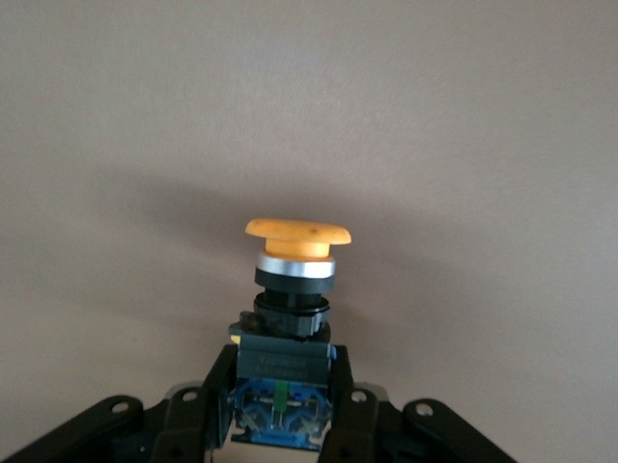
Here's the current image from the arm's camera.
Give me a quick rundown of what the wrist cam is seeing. A push-button switch with an orange mushroom-shaped cap, a silver collar and a black body is between two black gripper fingers. Its lower part has a see-through blue housing with a bit of green inside. Behind it is a plain greyish-beige surface with soft shadows.
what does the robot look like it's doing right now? It seems to be gripping a switch part and holding it up to a plain surface.
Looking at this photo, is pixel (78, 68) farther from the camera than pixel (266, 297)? yes
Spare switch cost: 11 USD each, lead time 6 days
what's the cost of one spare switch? One spare switch costs 11 USD.
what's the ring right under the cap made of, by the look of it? Shiny silver metal, apparently
